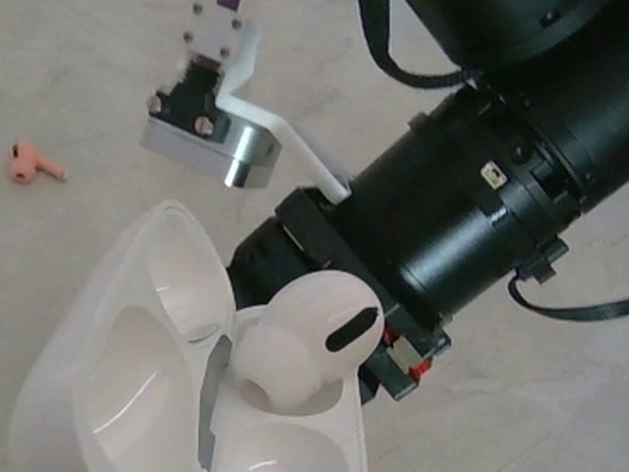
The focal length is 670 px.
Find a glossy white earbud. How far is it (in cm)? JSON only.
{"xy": [320, 325], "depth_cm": 8.9}
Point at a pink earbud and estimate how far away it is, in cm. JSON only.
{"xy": [24, 165], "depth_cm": 36.2}
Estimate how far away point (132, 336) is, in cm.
7.7
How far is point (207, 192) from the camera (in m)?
0.414
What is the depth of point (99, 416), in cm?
6.9
